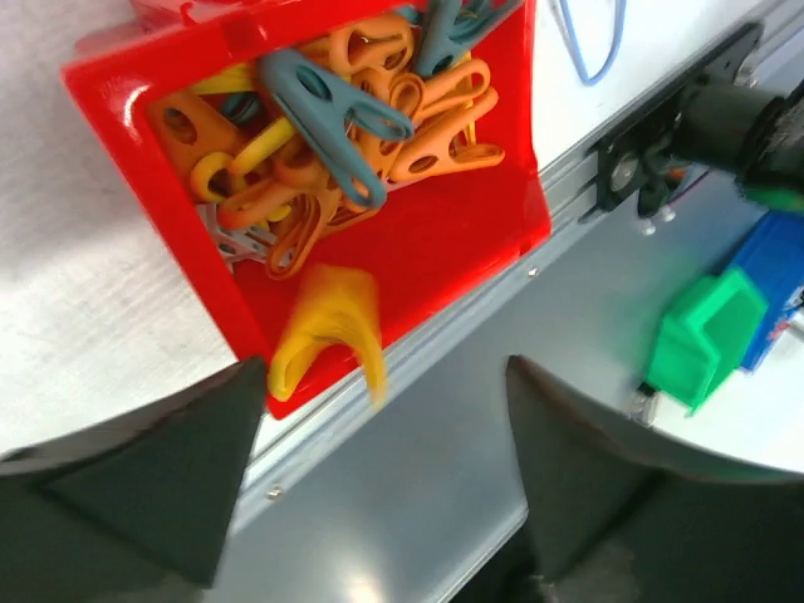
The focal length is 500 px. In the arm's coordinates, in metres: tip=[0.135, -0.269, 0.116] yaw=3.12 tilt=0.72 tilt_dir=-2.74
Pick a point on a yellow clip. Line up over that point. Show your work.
Yellow clip: pixel (336, 307)
Where the gripper would land: (353, 337)
Offset right in the image: about -0.001 m
Offset up in the image: about 0.007 m
Image right, in the arm's axes = (cos(yaw), sin(yaw)) = (cos(3.12), sin(3.12)) = (-1.000, 0.022)
Image up, in the arm's axes = (-sin(yaw), cos(yaw)) = (-0.022, -1.000)
Move = offset right * image right + offset up * image up = -0.001 * (-1.000, 0.022) + 0.007 * (-0.022, -1.000) = (0.001, -0.007) m
Goal = tip + move = (0.135, -0.269) + (0.001, -0.007) = (0.136, -0.276) m
Distance to move = sqrt(0.001^2 + (-0.007)^2) = 0.007 m
Lined up already (within 0.02 m)? 0.007 < 0.02, so yes
